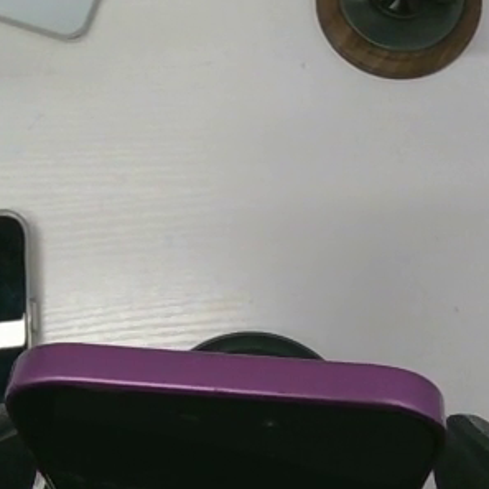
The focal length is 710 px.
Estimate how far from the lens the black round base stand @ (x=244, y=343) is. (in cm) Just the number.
37.8
